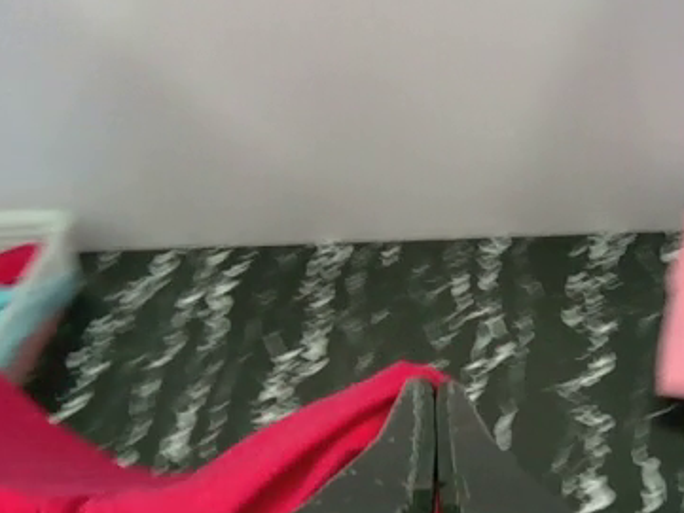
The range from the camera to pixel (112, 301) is 1.02 m.
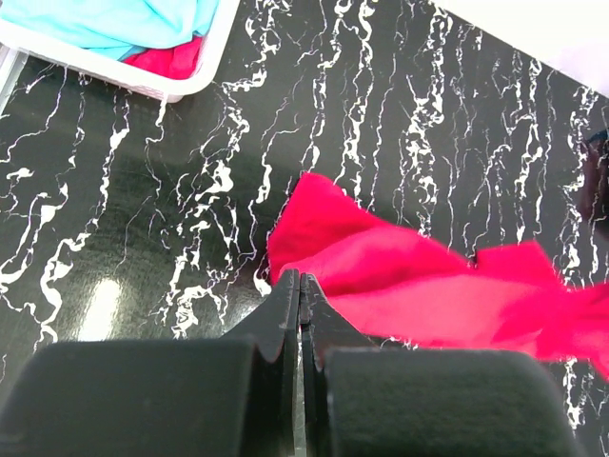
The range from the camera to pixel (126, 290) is 0.40 m.
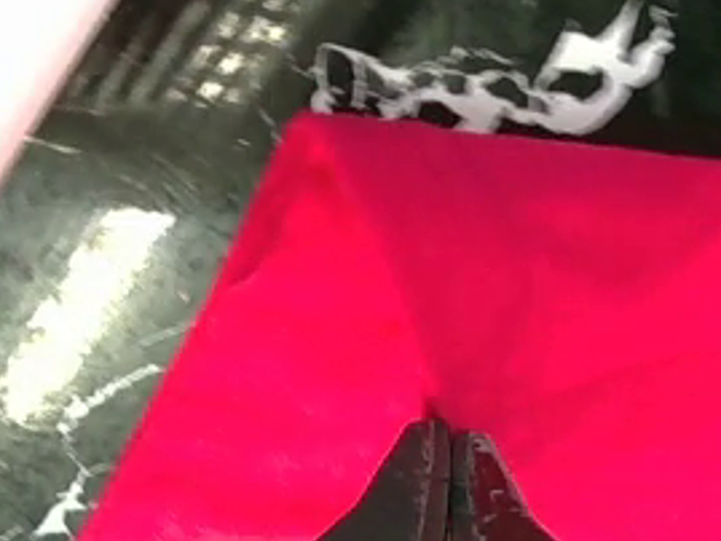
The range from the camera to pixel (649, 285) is 0.20 m.
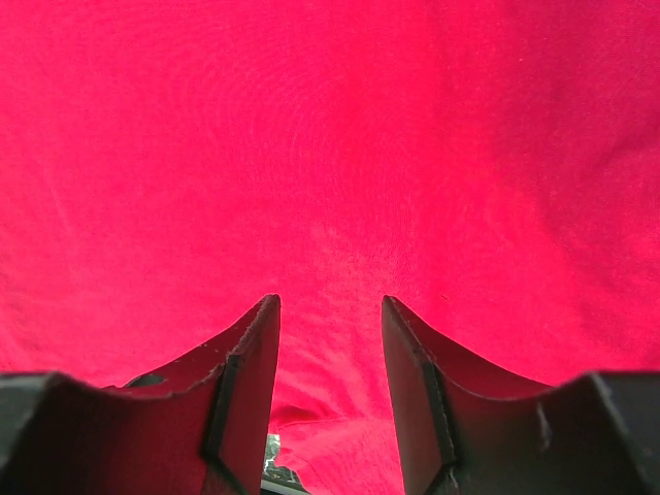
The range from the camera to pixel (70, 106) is 0.27 m.
